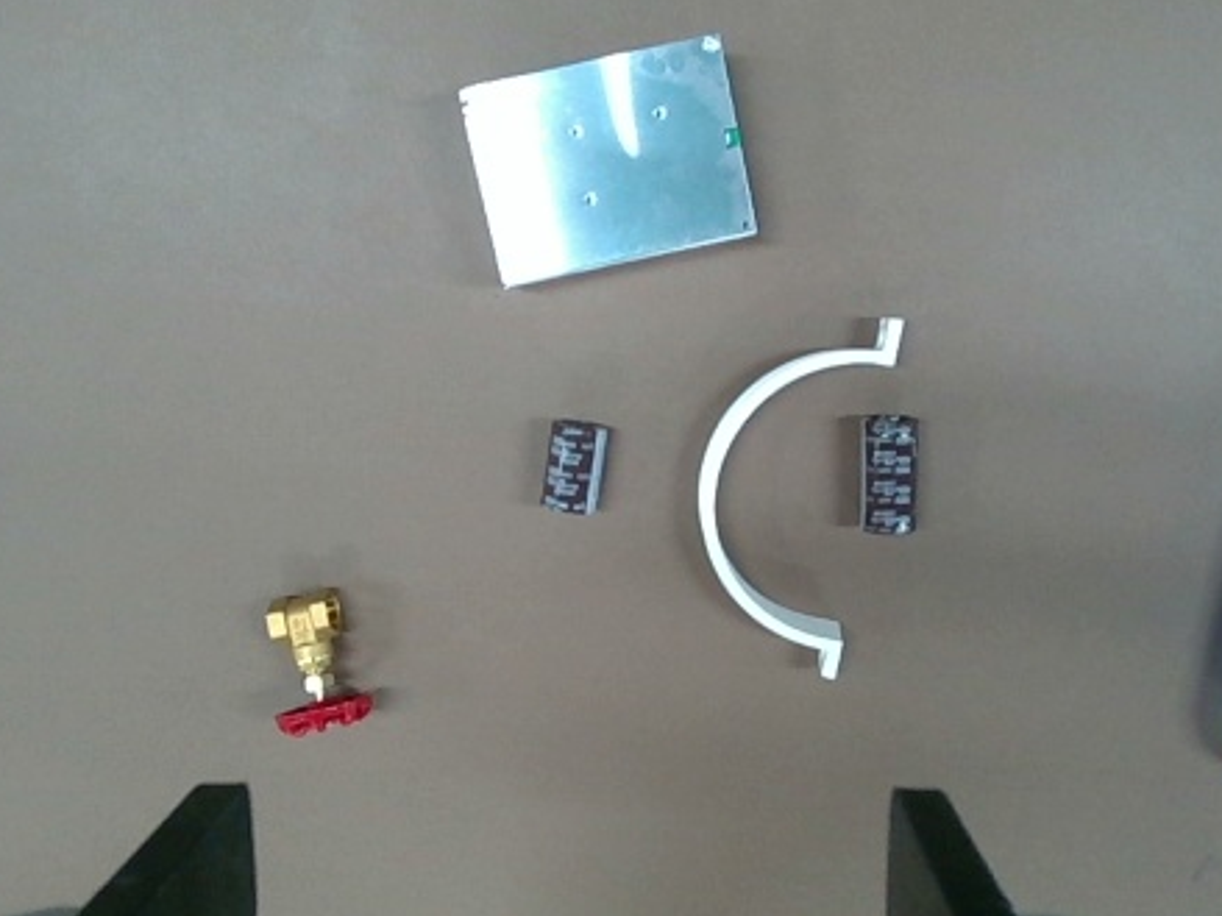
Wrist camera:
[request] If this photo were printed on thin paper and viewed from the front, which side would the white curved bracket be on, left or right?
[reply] right
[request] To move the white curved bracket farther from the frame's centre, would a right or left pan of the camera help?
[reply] left
